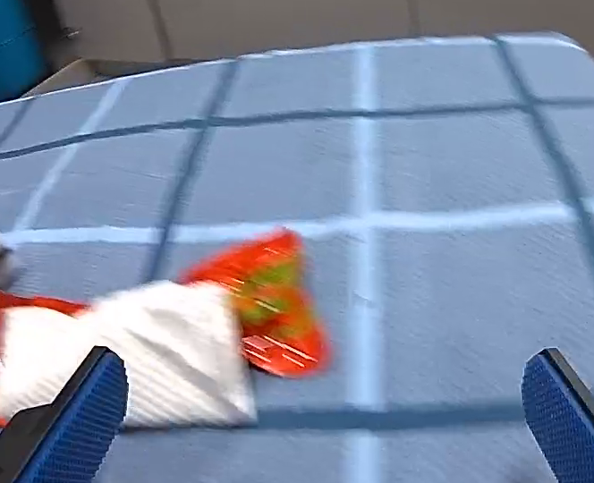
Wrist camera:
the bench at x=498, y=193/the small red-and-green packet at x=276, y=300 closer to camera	the small red-and-green packet
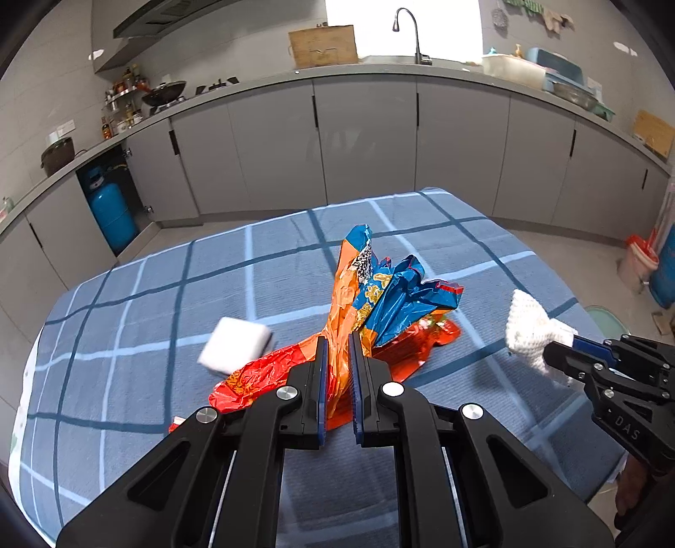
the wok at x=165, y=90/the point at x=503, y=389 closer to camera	the point at x=503, y=389
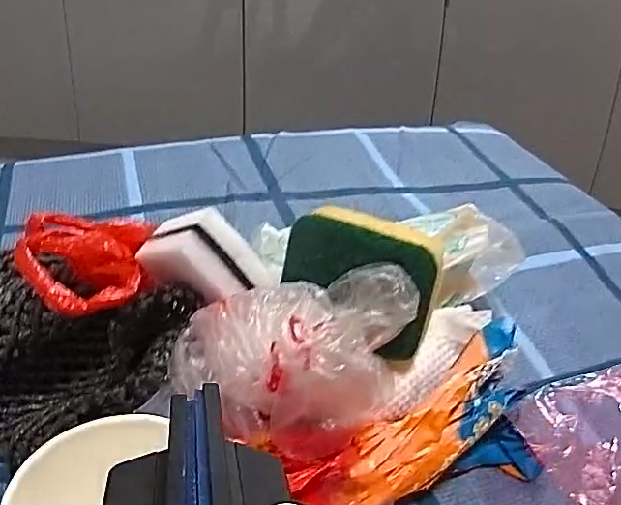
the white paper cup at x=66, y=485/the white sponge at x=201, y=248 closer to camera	the white paper cup
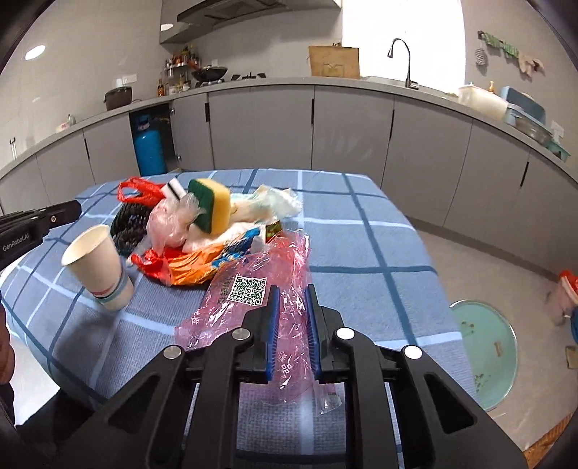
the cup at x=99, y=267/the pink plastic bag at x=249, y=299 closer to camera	the pink plastic bag
